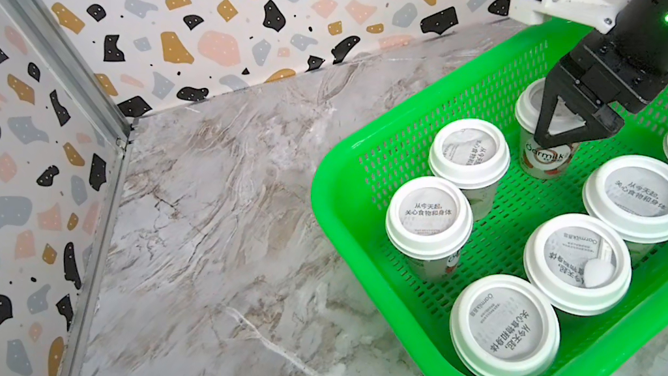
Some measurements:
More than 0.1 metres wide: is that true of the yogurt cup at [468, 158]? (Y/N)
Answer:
N
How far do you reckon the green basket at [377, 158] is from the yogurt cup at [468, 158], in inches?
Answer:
I get 3.4 inches.
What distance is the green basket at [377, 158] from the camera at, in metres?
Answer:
Roughly 0.426 metres.
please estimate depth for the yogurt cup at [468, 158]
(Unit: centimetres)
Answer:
Maybe 39.9 centimetres.
